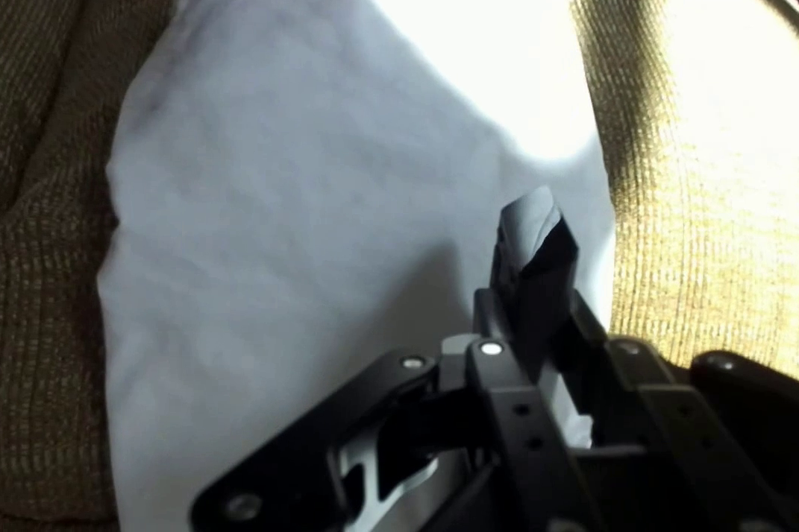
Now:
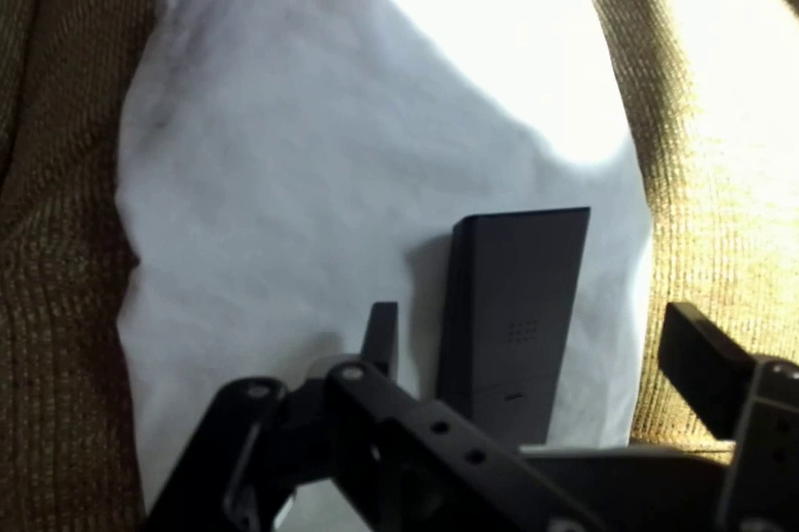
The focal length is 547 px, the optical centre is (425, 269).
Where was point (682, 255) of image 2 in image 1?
[649, 255]
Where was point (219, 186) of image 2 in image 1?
[197, 161]
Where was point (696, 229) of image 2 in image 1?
[664, 231]
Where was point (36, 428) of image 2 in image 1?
[20, 365]
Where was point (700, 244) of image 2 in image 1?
[668, 246]
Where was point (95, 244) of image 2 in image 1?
[88, 208]
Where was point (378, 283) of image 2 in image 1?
[336, 260]
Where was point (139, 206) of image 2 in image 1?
[125, 174]
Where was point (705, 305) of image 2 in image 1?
[672, 306]
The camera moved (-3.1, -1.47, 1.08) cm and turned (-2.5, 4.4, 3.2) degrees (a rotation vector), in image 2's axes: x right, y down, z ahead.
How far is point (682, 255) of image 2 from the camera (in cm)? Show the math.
Match in image 1: (649, 255)
Lens distortion: small
Corrected for the turn = (649, 255) rotated by (2.5, -4.4, -3.2) degrees = (600, 221)
Disparity in x = 600 - 682 = -82 px
Pixels from centre = 600 - 425 = 175 px
Depth = (focal length * move right - pixels from centre * move ahead) / disparity = (547 * (-3.1) - 175 * 1.08) / (-82) = (-1695.7 - 189) / (-82) = -1884.7 / (-82) = 23.0 cm
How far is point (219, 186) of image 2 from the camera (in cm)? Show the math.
Match in image 1: (197, 161)
Lens distortion: small
Corrected for the turn = (197, 161) rotated by (2.5, -4.4, -3.2) degrees = (137, 146)
Disparity in x = 137 - 219 = -82 px
Pixels from centre = 137 - 425 = -288 px
Depth = (focal length * move right - pixels from centre * move ahead) / disparity = (547 * (-3.1) - (-288) * 1.08) / (-82) = (-1695.7 - (-311.04)) / (-82) = -1384.66 / (-82) = 16.9 cm
